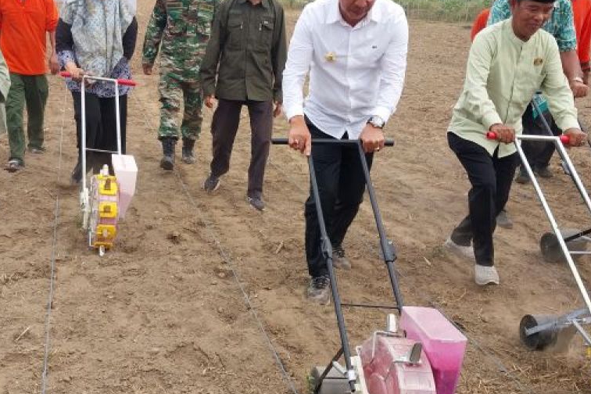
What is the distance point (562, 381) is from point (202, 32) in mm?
4618

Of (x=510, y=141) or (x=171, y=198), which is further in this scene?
(x=171, y=198)

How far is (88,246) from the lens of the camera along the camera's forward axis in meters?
5.36

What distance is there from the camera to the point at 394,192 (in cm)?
724

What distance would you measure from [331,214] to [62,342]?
1885 mm

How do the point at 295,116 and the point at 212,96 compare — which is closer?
the point at 295,116

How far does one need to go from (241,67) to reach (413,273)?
2.31 meters

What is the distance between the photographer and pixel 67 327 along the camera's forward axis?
4.18m

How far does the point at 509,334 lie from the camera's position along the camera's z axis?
463 centimetres

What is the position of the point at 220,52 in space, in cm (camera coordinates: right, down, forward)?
(-66, -127, 642)

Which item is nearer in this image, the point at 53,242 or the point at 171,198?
the point at 53,242

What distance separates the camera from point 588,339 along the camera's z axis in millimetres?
3852

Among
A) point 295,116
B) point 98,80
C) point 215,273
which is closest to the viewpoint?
point 295,116

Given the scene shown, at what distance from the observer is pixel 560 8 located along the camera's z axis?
19.6 ft

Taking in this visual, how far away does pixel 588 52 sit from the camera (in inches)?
280

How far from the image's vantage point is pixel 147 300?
15.1ft

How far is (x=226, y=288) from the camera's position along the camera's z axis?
193 inches

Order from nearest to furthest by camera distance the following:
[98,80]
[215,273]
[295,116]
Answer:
[295,116], [215,273], [98,80]

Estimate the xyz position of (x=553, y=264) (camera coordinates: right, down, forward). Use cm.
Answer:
(199, 53, 579)

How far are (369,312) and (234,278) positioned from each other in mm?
958

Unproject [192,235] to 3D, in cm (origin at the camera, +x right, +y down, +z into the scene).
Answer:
(-82, 31, 576)

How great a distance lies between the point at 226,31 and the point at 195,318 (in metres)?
2.93

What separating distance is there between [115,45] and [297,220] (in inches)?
86.7
